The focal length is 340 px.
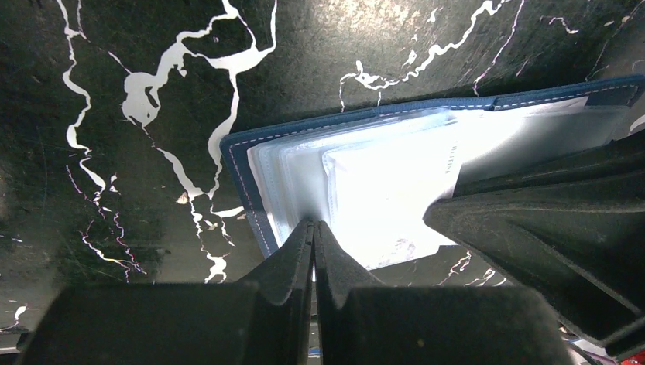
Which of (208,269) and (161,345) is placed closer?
(161,345)

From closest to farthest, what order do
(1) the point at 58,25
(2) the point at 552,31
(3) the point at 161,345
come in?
(3) the point at 161,345 → (1) the point at 58,25 → (2) the point at 552,31

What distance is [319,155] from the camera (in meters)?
0.127

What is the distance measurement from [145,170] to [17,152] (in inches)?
1.58

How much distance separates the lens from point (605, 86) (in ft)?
0.412

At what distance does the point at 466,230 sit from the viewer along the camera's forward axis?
149 millimetres

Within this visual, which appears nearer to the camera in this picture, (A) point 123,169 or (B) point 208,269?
(A) point 123,169

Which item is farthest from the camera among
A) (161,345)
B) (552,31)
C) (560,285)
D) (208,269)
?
(208,269)

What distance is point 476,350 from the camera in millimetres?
30

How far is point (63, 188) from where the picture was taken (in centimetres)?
12.7

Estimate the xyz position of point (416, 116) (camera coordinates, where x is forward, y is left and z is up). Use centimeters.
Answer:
(12.4, -3.4, 2.4)

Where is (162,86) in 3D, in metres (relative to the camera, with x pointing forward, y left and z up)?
(0.104, 0.050, 0.030)

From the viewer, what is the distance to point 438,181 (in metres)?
0.147

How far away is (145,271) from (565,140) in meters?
0.214

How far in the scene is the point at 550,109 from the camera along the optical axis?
13.1cm

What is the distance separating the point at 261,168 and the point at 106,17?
67mm

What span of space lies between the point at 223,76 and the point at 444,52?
0.073 metres

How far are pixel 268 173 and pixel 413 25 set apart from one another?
0.072 m

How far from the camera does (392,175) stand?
139mm

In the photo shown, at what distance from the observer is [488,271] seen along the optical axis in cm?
25.8

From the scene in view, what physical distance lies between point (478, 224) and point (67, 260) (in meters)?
0.194

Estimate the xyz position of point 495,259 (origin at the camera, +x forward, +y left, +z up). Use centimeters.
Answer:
(14.6, -7.6, -3.4)
